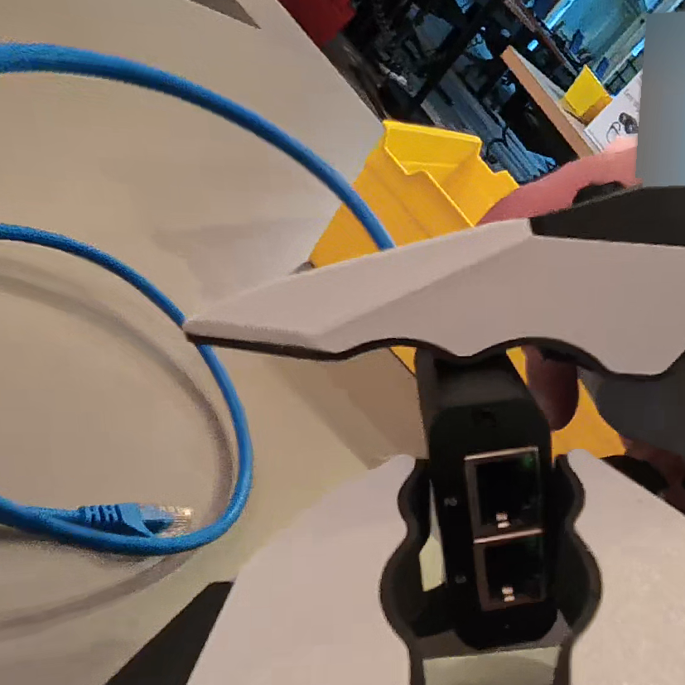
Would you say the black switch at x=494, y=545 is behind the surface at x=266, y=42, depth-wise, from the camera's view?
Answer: no
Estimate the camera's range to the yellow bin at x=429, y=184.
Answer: about 43.1 centimeters
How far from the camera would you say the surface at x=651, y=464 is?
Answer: about 17.0 centimeters
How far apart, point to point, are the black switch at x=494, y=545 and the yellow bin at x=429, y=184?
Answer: about 34.3 centimeters
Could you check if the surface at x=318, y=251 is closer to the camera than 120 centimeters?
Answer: yes
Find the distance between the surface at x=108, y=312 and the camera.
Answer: about 33.5 centimeters
